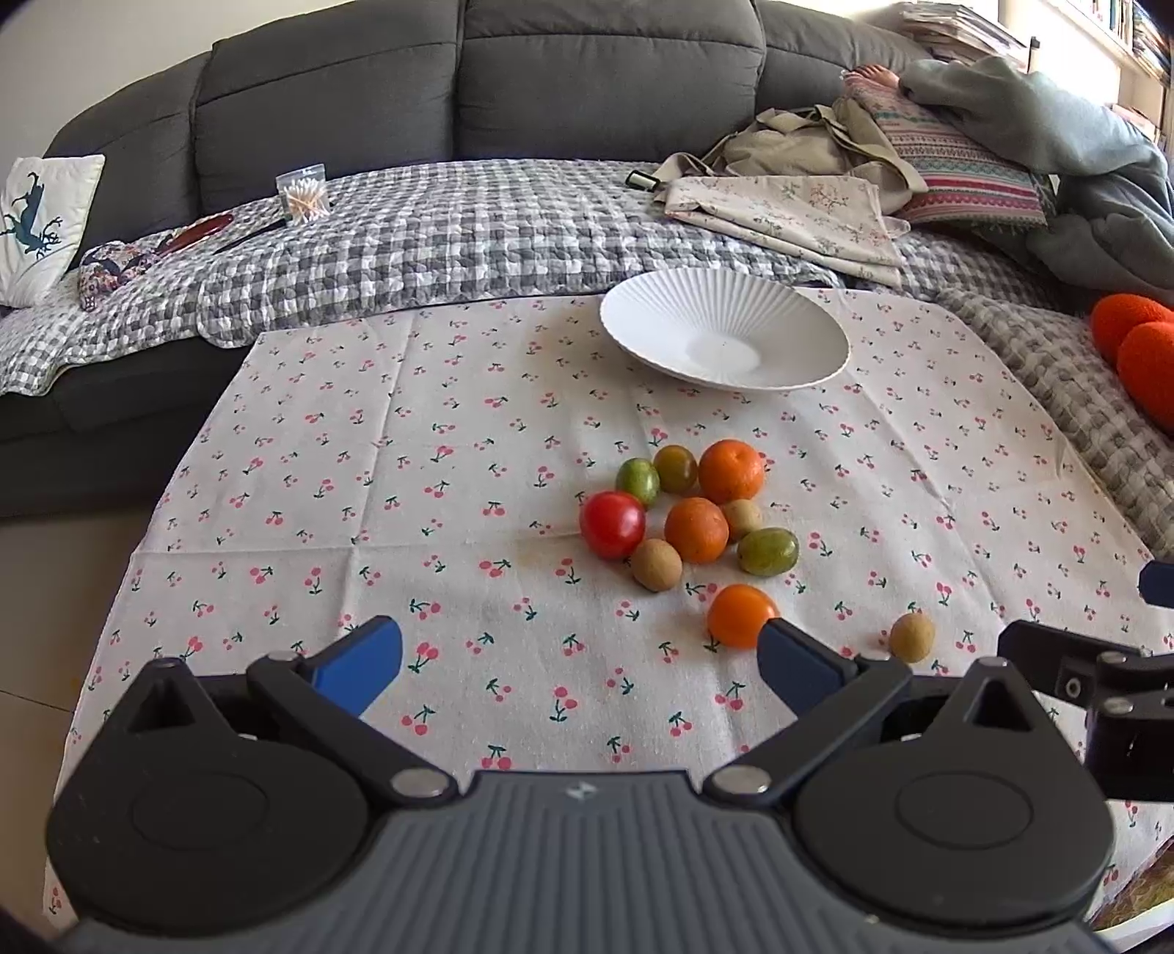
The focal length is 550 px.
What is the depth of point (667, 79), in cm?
77.9
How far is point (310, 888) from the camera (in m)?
0.039
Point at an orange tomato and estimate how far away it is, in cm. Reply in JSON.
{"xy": [739, 610], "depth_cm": 25.6}
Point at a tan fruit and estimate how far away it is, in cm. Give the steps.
Pixel: (654, 561)
Edges: (635, 549), (678, 581)
Apparent size = sqrt((678 - 635)**2 + (581 - 549)**2) = 54 px
True size ~ 2.9 cm
Depth = focal length * true size / apparent size = 550 * 2.9 / 54 = 29.5 cm
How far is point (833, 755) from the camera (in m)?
0.064
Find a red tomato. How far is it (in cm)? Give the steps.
Pixel: (609, 518)
Edges: (612, 491), (612, 559)
Apparent size = 559 - 491 = 68 px
True size ~ 3.7 cm
Depth = focal length * true size / apparent size = 550 * 3.7 / 68 = 29.9 cm
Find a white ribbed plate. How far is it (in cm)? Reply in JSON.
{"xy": [723, 329], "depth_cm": 47.7}
